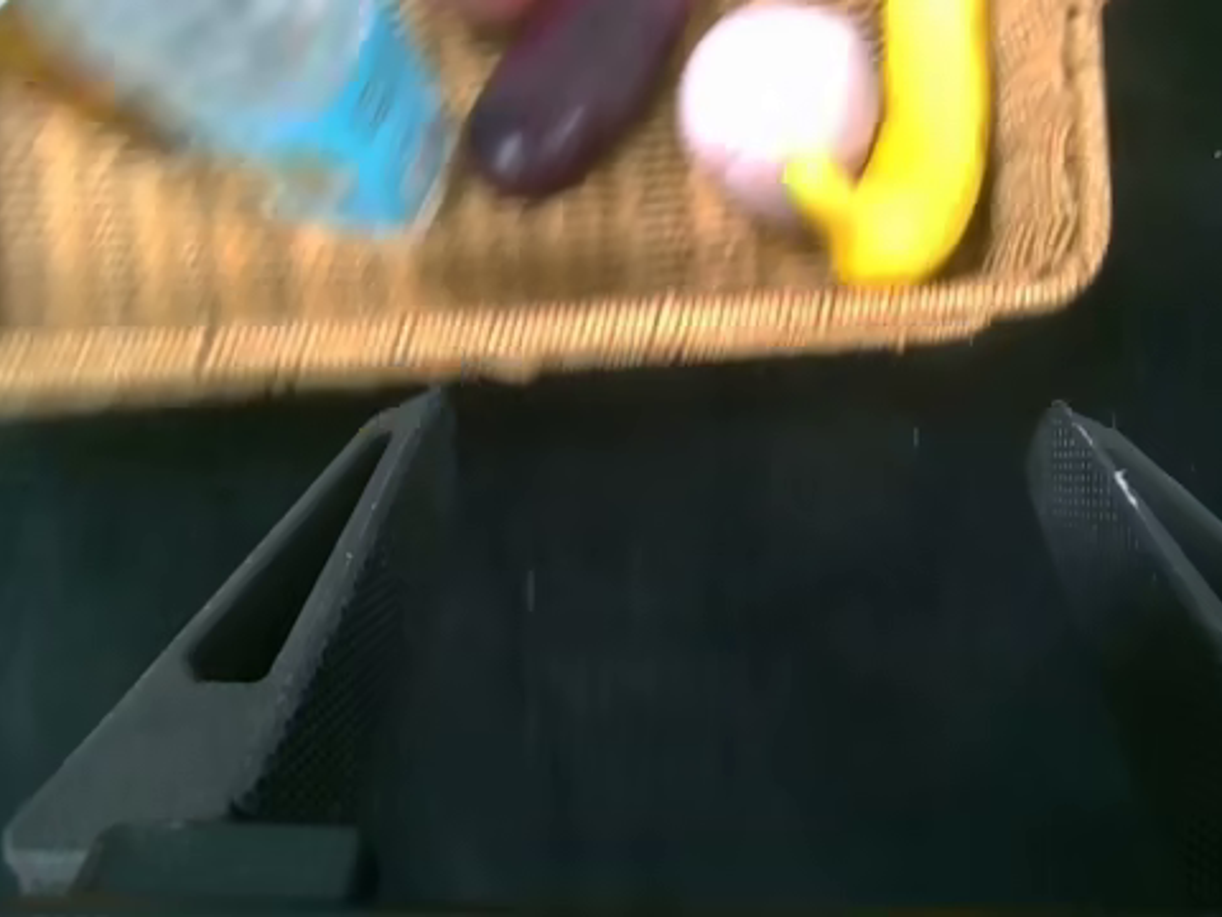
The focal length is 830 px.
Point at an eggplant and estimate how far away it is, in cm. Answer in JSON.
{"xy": [568, 92], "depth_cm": 27.8}
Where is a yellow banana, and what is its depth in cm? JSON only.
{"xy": [892, 220], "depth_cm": 26.2}
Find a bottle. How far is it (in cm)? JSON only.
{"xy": [286, 85], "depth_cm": 18.1}
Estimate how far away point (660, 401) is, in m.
0.305
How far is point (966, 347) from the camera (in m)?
0.312
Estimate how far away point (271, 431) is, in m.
0.297
